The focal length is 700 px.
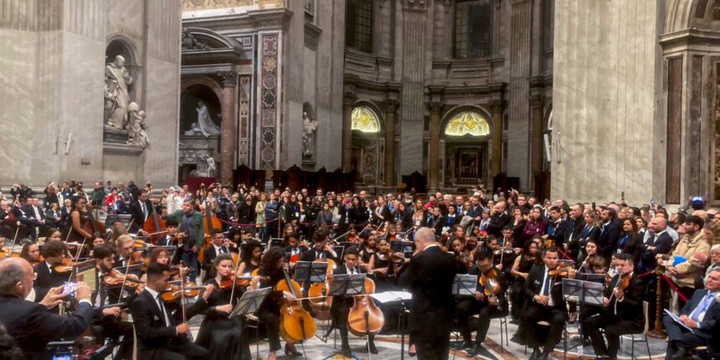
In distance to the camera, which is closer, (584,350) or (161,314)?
(161,314)

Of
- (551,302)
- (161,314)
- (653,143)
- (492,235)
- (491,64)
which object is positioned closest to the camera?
(161,314)

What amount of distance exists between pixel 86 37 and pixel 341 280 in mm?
12627

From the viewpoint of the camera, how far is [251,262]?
8.80 m

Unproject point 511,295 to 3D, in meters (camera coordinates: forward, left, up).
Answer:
(9.98, -2.16, -1.63)

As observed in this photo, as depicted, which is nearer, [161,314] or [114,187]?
[161,314]

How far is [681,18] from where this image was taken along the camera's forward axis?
51.7 feet

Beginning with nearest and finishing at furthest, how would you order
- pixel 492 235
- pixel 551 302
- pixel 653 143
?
pixel 551 302 < pixel 492 235 < pixel 653 143

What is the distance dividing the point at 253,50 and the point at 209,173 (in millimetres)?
5505

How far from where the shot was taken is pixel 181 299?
748cm

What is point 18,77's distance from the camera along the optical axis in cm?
1736

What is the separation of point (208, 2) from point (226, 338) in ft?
83.7

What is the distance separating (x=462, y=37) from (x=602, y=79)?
20713 millimetres

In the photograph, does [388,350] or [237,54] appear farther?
[237,54]

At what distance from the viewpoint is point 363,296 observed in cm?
882

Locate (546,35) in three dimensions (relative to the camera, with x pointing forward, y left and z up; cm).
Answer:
(3403, -902, 699)

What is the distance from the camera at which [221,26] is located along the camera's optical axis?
2997 cm

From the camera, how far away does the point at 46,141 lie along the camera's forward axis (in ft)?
57.1

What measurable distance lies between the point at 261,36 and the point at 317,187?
22.1 feet

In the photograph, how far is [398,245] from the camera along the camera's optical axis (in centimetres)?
1206

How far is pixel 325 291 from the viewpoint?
941 centimetres

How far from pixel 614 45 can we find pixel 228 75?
55.3ft

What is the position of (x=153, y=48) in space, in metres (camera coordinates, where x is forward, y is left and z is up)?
(20.48, 6.01, 3.84)
